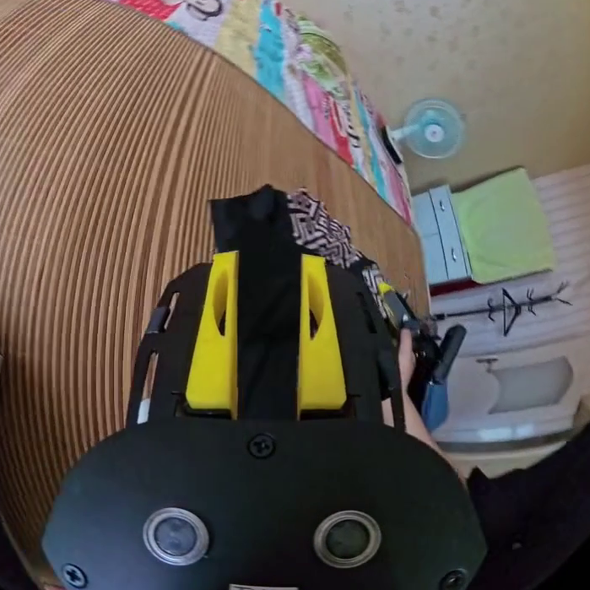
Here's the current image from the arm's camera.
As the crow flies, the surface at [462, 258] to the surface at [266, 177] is 219.6 centimetres.
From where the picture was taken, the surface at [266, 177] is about 36.4 centimetres away.
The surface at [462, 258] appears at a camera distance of 186.9 centimetres.
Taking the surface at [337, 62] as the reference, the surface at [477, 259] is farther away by 120.7 centimetres.
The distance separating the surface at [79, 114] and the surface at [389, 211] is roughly 101.2 centimetres.
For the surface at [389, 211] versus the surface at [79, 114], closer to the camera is the surface at [79, 114].
